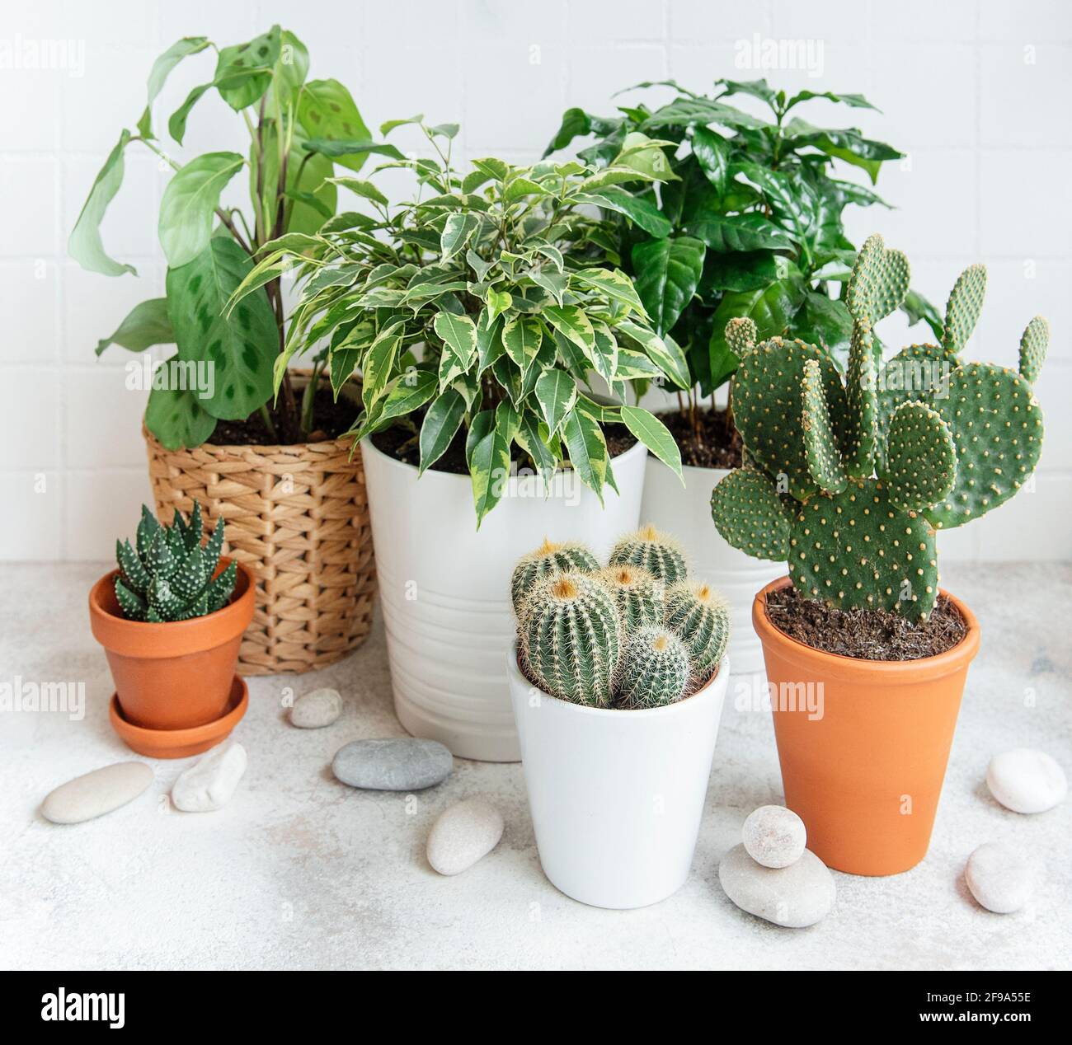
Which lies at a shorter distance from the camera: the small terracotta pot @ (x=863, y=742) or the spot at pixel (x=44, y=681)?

small terracotta pot @ (x=863, y=742)

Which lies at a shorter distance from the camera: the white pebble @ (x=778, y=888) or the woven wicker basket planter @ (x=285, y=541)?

white pebble

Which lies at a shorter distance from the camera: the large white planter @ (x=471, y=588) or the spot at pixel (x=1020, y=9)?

large white planter @ (x=471, y=588)

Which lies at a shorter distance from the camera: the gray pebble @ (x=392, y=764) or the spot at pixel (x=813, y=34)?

gray pebble @ (x=392, y=764)

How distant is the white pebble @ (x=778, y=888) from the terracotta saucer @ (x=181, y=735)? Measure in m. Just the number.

0.352

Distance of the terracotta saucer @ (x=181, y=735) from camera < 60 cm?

no

